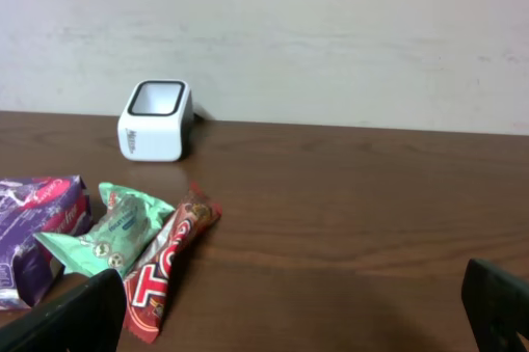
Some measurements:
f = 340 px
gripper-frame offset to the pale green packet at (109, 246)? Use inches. 5.9 in left, 4.1 in down and 6.2 in forward
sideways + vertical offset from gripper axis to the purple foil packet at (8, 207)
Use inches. 9.7 in left and 3.1 in down
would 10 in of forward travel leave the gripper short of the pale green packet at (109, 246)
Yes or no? no
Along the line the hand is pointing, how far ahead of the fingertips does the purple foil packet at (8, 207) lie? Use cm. about 18.2 cm
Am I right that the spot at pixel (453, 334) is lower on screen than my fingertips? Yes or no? yes
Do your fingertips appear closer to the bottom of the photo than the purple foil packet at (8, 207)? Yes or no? yes
